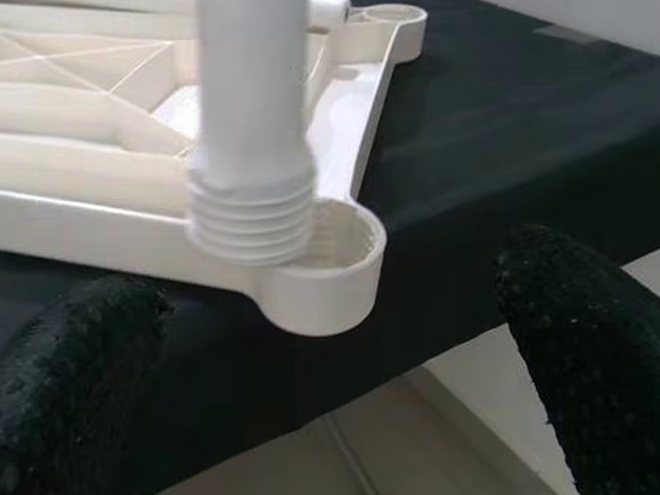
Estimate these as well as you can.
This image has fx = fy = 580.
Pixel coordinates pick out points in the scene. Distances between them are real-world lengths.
<question>What's the distance between the spot at pixel (138, 290) and the spot at pixel (448, 106)? Round it.</question>
<answer>14 inches.</answer>
<question>What is the true 3D distance from the spot at pixel (596, 440) to the spot at pixel (521, 313)? Round it.</question>
<answer>1 inch.</answer>
<question>Estimate the camera's range to the spot at pixel (596, 440). Round it.</question>
<answer>3 inches.</answer>
<question>Figure out whether the spot at pixel (234, 313) or the spot at pixel (365, 164) is nearer the camera.</question>
<answer>The spot at pixel (234, 313).</answer>
<question>So which is further, the spot at pixel (138, 290) or the spot at pixel (372, 238)?</question>
<answer>The spot at pixel (372, 238).</answer>
<question>Of the spot at pixel (448, 106) and the spot at pixel (521, 313), is the latter farther from the camera?</question>
<answer>No.</answer>
